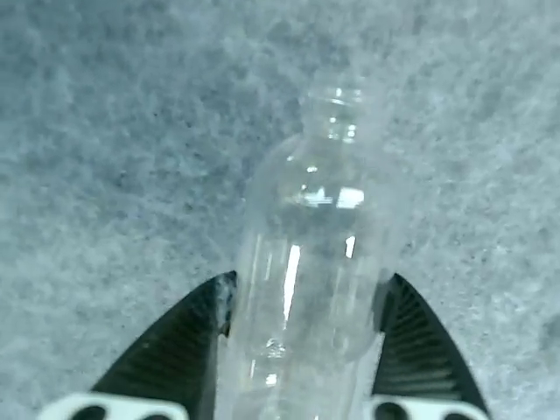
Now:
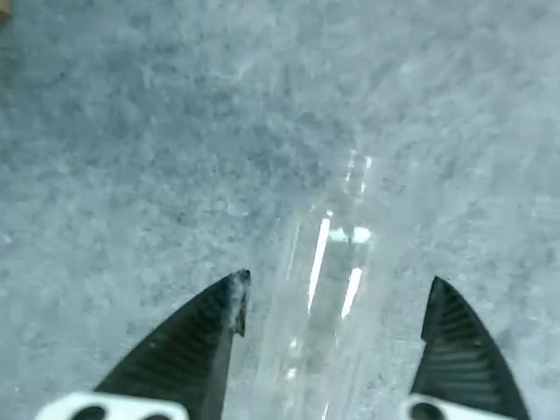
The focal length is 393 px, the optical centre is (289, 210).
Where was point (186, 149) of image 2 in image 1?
[115, 87]
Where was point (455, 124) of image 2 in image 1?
[499, 33]
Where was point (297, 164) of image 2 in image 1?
[269, 103]
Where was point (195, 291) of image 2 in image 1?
[151, 272]
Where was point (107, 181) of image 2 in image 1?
[19, 138]
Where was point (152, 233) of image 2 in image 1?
[87, 202]
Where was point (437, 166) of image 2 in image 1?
[471, 98]
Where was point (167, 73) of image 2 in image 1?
out of view
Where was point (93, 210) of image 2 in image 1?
[8, 175]
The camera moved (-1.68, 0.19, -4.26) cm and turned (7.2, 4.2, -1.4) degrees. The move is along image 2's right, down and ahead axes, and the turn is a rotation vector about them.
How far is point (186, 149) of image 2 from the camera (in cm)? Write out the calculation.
In image 1: (115, 87)
Lens distortion: small
Without the rotation = (115, 87) rotated by (-7.2, -4.2, 1.4) degrees = (88, 132)
Parallax in x = 88 - 186 = -98 px
Pixels from centre = 88 - 289 = -201 px
Depth = (focal length * move right - pixels from centre * move ahead) / parallax = (393 * (-1.68) - (-201) * (-4.26)) / (-98) = (-660.24 - 856.26) / (-98) = -1516.5 / (-98) = 15.5 cm
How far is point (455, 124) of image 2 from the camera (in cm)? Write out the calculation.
In image 1: (499, 33)
Lens distortion: small
Without the rotation = (499, 33) rotated by (-7.2, -4.2, 1.4) degrees = (458, 99)
Parallax in y = 99 - 124 = -25 px
Pixels from centre = 99 - 210 = -111 px
Depth = (focal length * move down - pixels from centre * move ahead) / parallax = (393 * 0.19 - (-111) * (-4.26)) / (-25) = (74.67 - 472.86) / (-25) = -398.19 / (-25) = 15.9 cm
